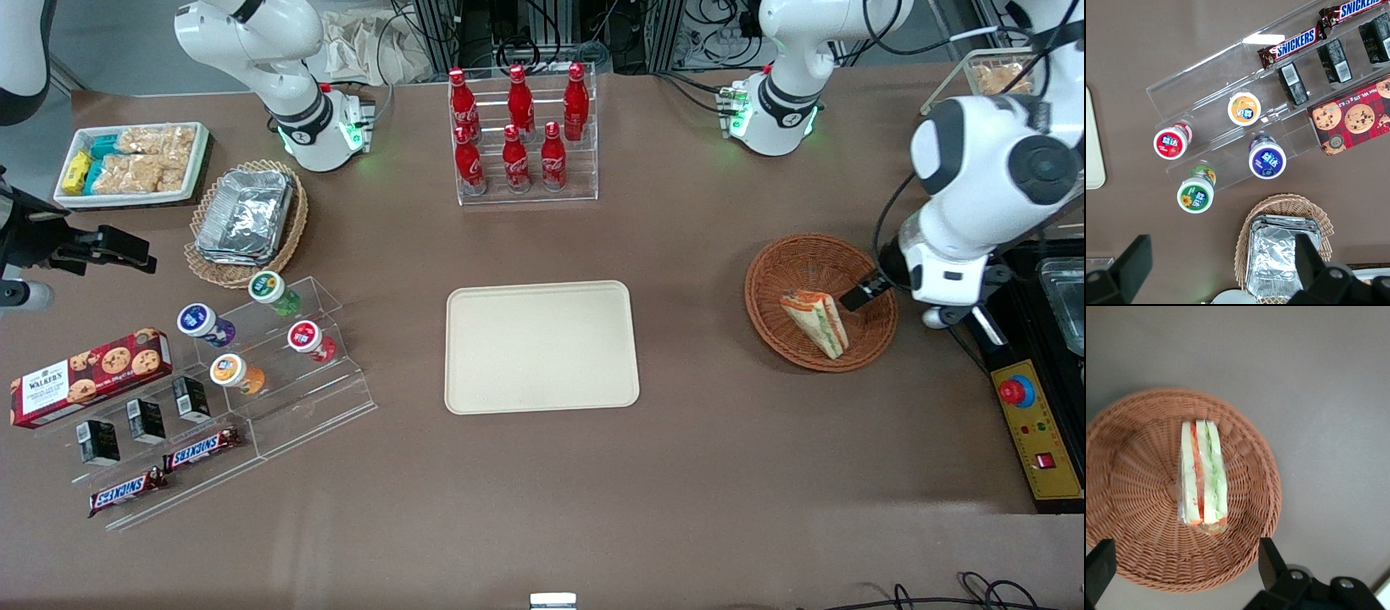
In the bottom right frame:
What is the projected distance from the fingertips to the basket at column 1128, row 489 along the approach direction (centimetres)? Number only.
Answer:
21.4
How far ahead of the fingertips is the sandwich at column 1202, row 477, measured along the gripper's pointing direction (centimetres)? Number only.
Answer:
12.0
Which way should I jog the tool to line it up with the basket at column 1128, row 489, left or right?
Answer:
left
